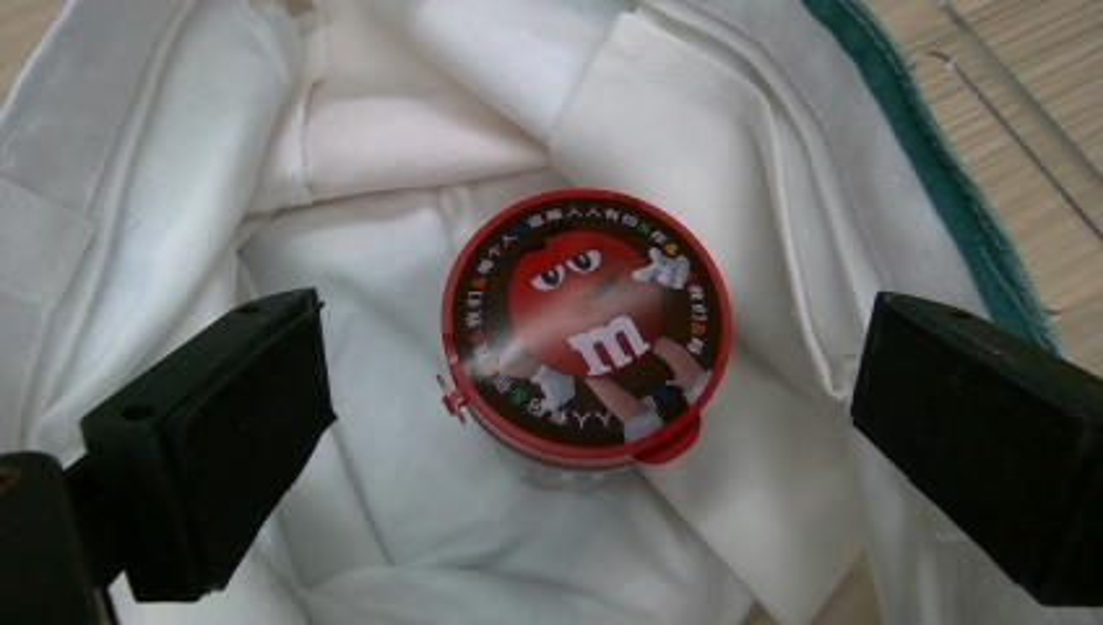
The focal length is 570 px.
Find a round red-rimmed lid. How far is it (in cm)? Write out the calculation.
Pixel: (586, 311)
Edges: (443, 328), (732, 328)
Size in the image = 732 − 443 = 289 px
Physical size ≈ 6.3 cm
Depth = focal length × physical size ÷ size in the image = 570 × 6.3 ÷ 289 = 12.4 cm
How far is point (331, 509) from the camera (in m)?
0.19
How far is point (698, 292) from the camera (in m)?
0.12
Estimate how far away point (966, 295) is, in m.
0.11
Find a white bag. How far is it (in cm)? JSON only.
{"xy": [258, 149], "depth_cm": 18.0}
